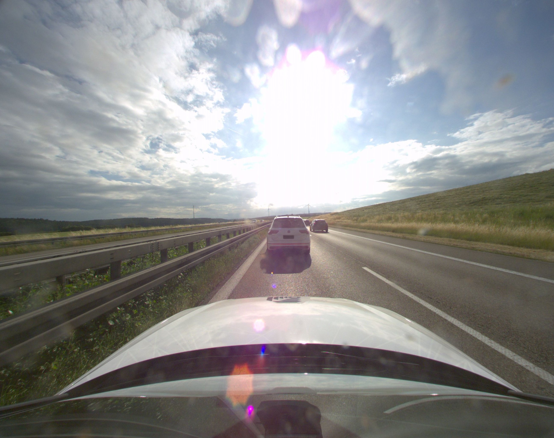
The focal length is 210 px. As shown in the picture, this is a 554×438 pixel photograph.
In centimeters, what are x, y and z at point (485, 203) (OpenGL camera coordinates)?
(3765, 254, -3819)

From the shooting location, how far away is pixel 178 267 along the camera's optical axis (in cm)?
432

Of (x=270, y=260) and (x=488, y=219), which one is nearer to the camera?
(x=270, y=260)

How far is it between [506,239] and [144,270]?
1726 cm

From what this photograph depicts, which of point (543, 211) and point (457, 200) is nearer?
point (543, 211)

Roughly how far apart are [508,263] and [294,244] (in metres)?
7.17

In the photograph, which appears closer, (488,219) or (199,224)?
(488,219)

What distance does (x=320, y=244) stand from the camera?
12.1 m

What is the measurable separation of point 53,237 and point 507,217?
133 ft

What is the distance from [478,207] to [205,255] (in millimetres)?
47938

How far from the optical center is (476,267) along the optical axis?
20.4 ft

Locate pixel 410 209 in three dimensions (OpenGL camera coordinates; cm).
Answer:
(3623, 228, -5800)

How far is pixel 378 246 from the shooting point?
1110 centimetres

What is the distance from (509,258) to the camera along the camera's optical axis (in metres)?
7.68

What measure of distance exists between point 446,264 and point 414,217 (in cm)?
3611

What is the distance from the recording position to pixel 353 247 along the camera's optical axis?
420 inches

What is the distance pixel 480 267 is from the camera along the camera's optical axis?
6.20 m

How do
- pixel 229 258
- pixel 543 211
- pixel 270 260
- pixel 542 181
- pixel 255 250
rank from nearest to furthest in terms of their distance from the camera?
1. pixel 229 258
2. pixel 270 260
3. pixel 255 250
4. pixel 543 211
5. pixel 542 181

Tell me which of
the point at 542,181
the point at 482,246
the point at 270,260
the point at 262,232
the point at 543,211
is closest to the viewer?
the point at 270,260

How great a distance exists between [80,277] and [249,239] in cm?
956

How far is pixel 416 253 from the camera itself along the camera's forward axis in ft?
28.2

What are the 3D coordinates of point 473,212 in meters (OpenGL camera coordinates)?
(27.63, 0.70, -29.75)

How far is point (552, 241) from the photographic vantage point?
999cm
